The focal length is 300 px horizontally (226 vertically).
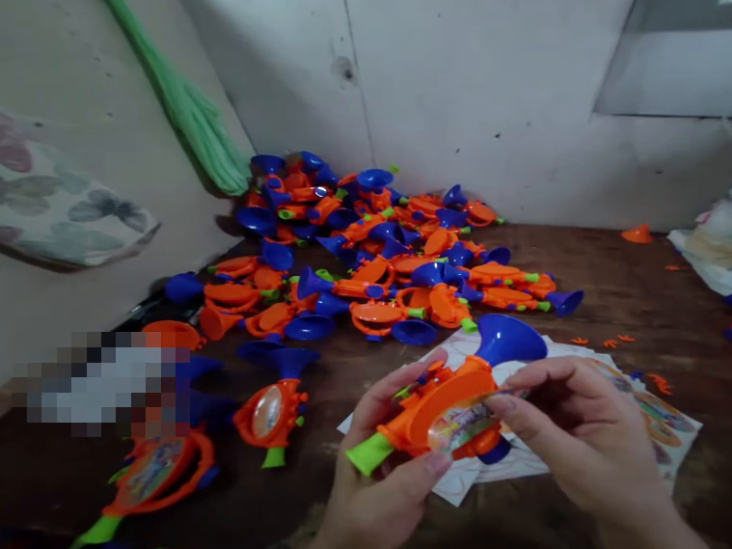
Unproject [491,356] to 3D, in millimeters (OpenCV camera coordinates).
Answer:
(97, 84, 216)

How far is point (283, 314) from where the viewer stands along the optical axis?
1.710ft

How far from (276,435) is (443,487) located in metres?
0.195

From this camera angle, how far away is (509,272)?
1.576ft

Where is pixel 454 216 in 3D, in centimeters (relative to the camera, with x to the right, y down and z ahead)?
(18.9, -16.5, 63.7)

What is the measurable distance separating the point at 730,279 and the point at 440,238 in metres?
0.578

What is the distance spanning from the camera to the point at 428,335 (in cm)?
42.9

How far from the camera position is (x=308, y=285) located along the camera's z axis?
0.518m

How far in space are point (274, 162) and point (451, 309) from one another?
24.14 inches

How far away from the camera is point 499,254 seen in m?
0.556

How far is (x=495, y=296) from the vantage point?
0.462 meters

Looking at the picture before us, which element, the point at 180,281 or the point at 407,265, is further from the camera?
the point at 180,281

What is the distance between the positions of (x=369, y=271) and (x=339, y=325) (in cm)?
13.7

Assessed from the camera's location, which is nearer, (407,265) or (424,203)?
(407,265)

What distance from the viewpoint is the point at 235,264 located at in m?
0.648

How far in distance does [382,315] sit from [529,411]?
1.074 feet

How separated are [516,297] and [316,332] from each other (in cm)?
32.6

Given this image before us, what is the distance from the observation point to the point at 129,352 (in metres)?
0.550

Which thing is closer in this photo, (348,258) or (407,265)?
(407,265)

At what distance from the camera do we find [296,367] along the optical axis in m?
0.418

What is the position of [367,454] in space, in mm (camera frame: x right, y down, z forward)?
(0, 136, 166)
